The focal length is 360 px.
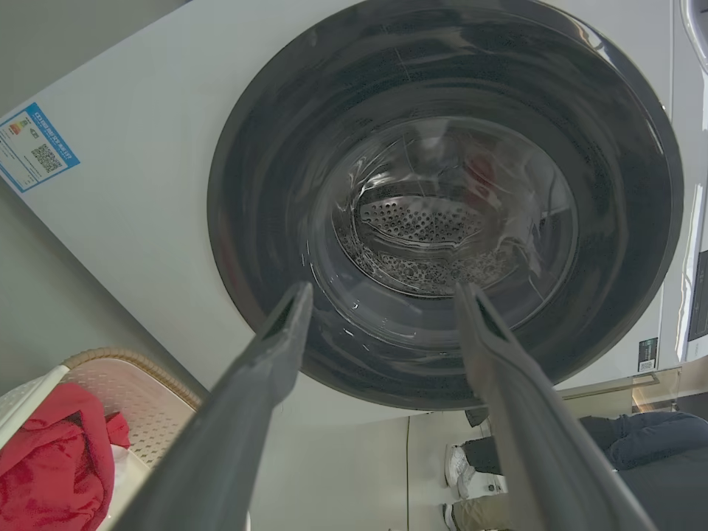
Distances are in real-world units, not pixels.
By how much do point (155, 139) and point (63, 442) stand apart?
0.308 meters

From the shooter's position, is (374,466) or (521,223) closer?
(521,223)

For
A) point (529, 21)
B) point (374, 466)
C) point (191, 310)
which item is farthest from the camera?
point (374, 466)

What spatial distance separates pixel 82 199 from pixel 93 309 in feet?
0.575

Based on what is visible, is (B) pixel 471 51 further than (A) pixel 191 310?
No

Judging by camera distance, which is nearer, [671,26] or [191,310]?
[671,26]

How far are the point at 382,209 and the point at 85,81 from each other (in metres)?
0.313

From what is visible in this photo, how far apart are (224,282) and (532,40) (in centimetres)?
36.7

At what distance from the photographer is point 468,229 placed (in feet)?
1.371

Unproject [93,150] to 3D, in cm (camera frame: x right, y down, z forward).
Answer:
(-26.8, -11.8, 38.5)

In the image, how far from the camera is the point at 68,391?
0.364 m

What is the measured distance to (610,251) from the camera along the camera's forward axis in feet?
1.115

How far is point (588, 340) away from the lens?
1.318ft

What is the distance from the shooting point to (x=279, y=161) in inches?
13.45

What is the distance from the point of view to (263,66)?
0.321m

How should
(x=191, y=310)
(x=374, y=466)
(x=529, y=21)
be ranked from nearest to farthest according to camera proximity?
(x=529, y=21)
(x=191, y=310)
(x=374, y=466)

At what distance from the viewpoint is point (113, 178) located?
1.304 feet

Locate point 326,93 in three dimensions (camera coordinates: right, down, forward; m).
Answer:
(-0.022, -0.143, 0.306)

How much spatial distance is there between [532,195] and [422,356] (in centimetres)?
26.1

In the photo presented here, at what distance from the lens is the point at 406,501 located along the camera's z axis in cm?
132.0

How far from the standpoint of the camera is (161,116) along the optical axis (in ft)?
1.180

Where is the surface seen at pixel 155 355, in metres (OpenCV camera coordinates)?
(-0.289, 0.132, 0.537)

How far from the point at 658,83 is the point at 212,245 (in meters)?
0.444
